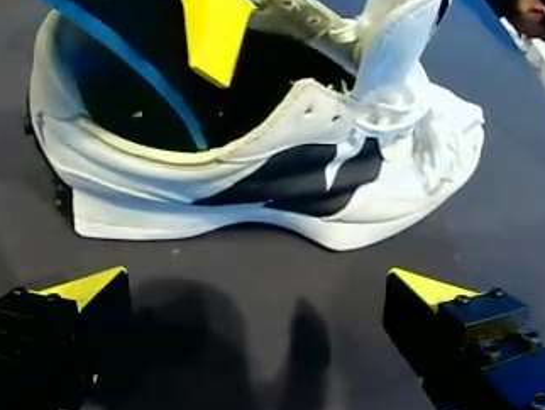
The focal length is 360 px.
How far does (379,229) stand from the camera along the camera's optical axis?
213mm

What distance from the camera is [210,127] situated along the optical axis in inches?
5.16

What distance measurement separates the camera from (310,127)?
5.64 inches

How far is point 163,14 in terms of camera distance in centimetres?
10.6

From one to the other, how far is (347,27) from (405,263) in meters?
0.156

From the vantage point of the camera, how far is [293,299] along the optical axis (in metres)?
0.206

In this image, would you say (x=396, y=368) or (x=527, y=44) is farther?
(x=527, y=44)

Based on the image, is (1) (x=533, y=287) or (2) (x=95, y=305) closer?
(2) (x=95, y=305)

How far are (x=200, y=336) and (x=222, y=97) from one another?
127mm

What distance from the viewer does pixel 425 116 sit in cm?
17.6

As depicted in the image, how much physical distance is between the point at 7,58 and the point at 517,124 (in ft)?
1.702

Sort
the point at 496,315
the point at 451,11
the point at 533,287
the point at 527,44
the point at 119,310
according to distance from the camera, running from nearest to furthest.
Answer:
the point at 496,315, the point at 119,310, the point at 533,287, the point at 451,11, the point at 527,44

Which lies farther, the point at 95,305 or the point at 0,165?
the point at 0,165

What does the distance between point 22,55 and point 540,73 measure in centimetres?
249.2

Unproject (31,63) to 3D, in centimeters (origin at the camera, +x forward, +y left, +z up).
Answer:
(22.8, 19.9, 10.7)

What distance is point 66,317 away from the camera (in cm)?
6.9

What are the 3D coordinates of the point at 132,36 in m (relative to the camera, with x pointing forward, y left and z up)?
(0.088, 0.040, 0.047)

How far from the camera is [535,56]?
1.680 meters

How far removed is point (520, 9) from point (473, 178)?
91.8 centimetres

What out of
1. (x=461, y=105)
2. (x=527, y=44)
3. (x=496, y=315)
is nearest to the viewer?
(x=496, y=315)

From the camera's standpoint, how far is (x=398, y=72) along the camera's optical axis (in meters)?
0.127

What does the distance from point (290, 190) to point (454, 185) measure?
0.114 m

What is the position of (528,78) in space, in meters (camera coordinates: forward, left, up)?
(0.389, -0.367, 0.158)
